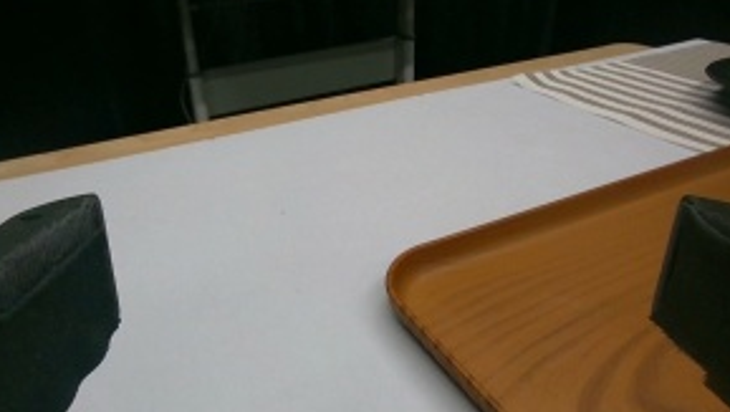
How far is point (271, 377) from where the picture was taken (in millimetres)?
217

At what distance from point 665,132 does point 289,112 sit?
32.9 cm

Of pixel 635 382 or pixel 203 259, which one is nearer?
pixel 635 382

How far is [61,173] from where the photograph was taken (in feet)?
1.309

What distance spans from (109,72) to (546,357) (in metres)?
1.742

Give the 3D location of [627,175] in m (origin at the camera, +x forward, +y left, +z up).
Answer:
(0.375, -0.176, 0.020)

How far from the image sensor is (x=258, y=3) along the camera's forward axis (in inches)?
69.73

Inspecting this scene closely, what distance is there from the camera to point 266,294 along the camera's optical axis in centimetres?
26.6

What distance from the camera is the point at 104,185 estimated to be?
1.237 ft

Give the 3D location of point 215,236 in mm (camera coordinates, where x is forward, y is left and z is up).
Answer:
(315, 87, -18)

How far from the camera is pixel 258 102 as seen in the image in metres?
1.792

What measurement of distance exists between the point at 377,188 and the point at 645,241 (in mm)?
160

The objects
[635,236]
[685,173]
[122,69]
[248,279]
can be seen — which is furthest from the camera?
[122,69]

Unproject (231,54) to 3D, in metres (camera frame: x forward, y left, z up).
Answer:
(1.809, 0.440, 0.495)

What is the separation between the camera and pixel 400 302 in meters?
0.239

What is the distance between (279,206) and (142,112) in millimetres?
1565

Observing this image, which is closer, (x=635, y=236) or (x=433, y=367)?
(x=433, y=367)

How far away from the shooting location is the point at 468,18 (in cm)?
180.5

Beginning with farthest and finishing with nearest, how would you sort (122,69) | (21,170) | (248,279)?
(122,69) → (21,170) → (248,279)

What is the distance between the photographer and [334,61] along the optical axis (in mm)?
1786

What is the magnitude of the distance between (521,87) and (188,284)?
404 millimetres

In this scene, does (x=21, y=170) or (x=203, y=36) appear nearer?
(x=21, y=170)

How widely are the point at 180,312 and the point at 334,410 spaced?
9.7 cm
